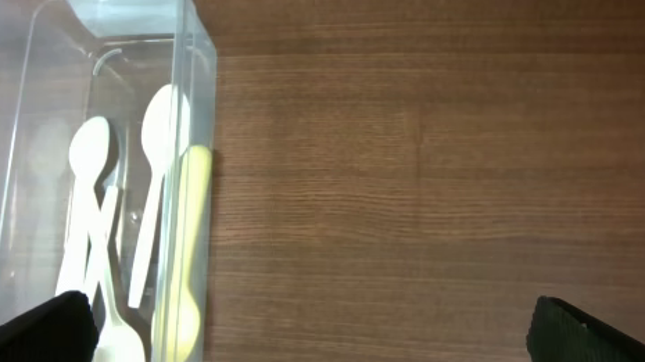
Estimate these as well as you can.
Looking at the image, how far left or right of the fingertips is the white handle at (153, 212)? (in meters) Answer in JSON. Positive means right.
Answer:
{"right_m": -0.12}
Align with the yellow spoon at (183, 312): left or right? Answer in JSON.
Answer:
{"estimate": "left"}
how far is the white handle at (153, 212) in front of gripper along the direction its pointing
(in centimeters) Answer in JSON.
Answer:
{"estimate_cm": 22}
